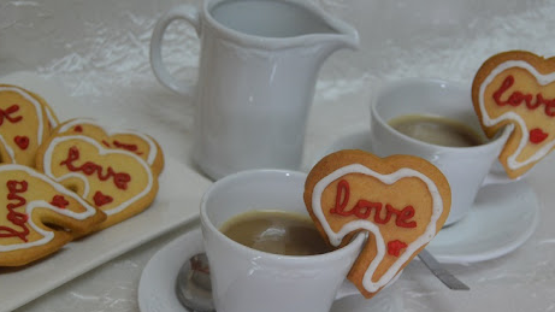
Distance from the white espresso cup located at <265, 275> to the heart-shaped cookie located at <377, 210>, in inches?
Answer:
About 2.5 inches.
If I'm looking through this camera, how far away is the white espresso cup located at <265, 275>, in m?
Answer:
About 0.535 meters.
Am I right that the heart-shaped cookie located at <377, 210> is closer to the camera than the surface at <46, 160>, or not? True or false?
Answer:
true
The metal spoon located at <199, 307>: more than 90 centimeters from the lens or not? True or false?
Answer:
false
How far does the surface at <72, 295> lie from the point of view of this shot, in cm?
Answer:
Depth: 60.8 centimeters.
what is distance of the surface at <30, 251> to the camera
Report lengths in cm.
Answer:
I'd say 58.5 centimeters.
